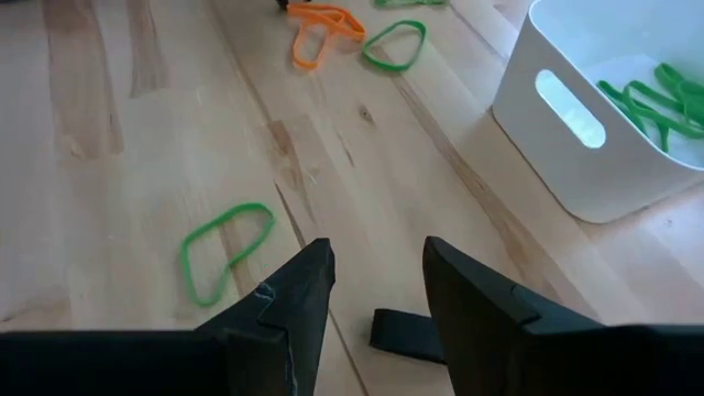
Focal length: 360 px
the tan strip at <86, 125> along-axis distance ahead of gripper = 163 mm
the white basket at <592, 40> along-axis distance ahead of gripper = 212 mm
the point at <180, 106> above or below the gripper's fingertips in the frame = Above
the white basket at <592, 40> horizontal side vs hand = Right
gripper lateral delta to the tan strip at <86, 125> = Left: 204 mm
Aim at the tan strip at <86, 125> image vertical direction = Up
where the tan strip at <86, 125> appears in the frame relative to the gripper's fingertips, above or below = Above
